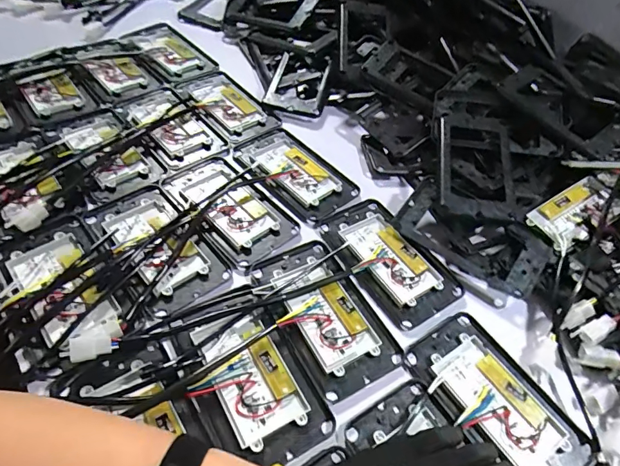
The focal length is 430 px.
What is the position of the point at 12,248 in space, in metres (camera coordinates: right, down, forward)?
(-0.288, 0.015, 0.414)

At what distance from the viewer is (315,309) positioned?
408 millimetres

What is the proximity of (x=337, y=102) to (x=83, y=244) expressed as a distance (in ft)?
1.333

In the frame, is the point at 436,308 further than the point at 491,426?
Yes

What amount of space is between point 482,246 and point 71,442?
1.370 ft

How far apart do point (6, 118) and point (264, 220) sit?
34.6 centimetres

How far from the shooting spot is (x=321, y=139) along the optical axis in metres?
0.591

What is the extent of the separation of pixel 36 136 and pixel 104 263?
0.733 ft

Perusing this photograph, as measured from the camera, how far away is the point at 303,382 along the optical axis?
1.206 feet

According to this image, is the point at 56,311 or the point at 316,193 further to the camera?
the point at 316,193

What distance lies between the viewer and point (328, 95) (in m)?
0.645

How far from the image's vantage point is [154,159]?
1.700 ft

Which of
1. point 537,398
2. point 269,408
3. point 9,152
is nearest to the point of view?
point 269,408

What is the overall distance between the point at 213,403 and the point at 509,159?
16.92 inches

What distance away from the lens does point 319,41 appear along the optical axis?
2.241 ft

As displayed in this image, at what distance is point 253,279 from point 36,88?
401mm

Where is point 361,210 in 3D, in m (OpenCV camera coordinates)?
(0.061, -0.026, 0.506)

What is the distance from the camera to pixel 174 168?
0.514 m

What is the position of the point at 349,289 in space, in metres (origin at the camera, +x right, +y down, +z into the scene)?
(0.040, 0.058, 0.434)

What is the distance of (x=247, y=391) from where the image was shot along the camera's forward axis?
1.161 ft

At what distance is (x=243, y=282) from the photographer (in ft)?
1.395

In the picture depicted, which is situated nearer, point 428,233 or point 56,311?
point 56,311

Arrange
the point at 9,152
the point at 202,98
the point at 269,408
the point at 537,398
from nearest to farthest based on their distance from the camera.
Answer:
the point at 269,408, the point at 537,398, the point at 9,152, the point at 202,98
